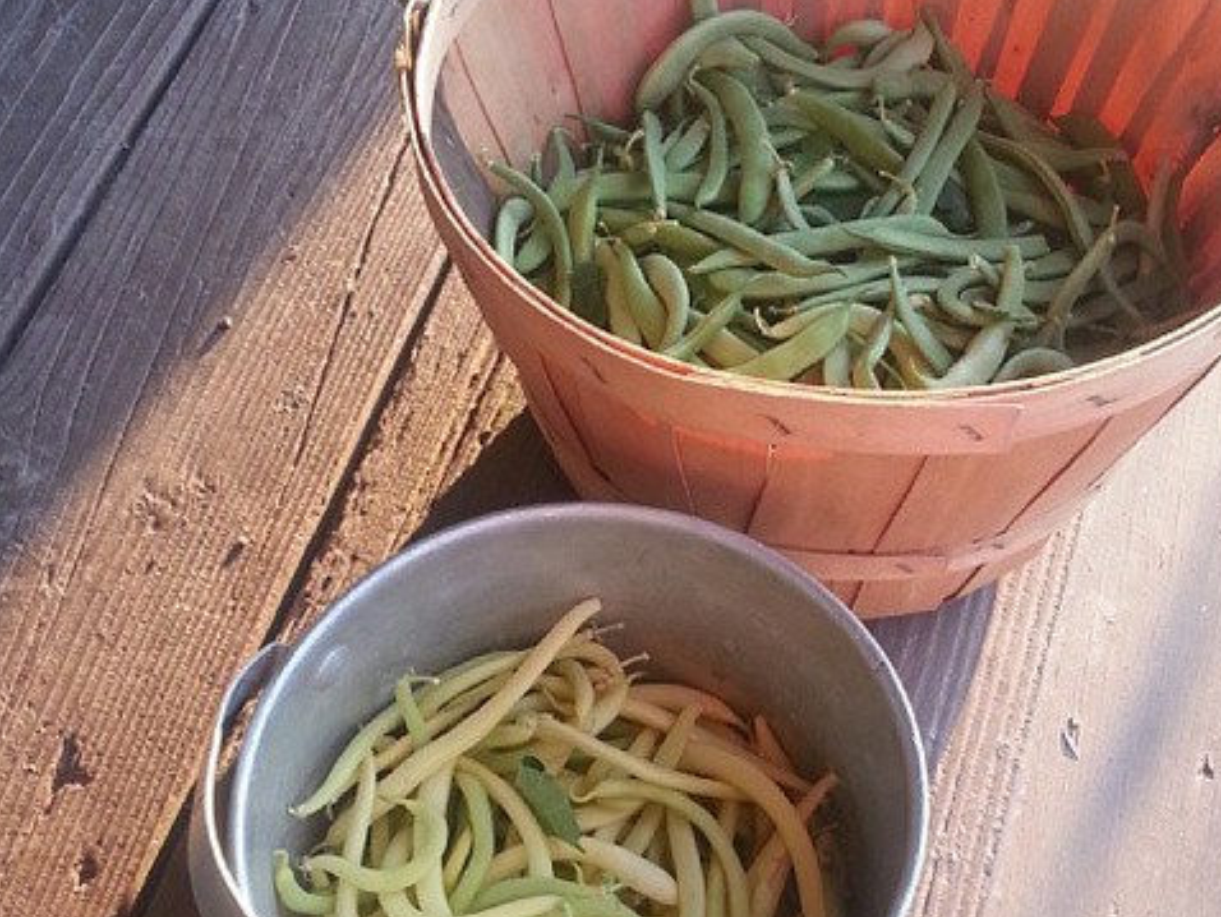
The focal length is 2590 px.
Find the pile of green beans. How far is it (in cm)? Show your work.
Pixel: (846, 215)
Endpoints: (494, 174), (1183, 251)
Size in pixels = sqrt((1183 - 494)**2 + (251 - 174)**2) = 693 px
Actual size ~ 25.6 cm
Distance = focal length * actual size / size in pixels = 2590 * 25.6 / 693 = 95.7 cm
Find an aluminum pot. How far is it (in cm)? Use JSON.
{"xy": [496, 606], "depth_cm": 87.7}
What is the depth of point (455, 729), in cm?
86.2
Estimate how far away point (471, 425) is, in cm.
99.5
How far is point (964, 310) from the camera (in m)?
0.914
